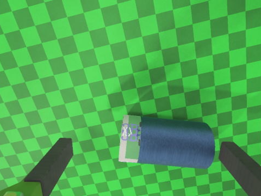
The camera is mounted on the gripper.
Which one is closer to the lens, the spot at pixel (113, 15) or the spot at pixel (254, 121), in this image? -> the spot at pixel (113, 15)
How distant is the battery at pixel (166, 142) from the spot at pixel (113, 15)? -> 91 mm
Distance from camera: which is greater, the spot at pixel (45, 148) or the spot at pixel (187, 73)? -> the spot at pixel (45, 148)
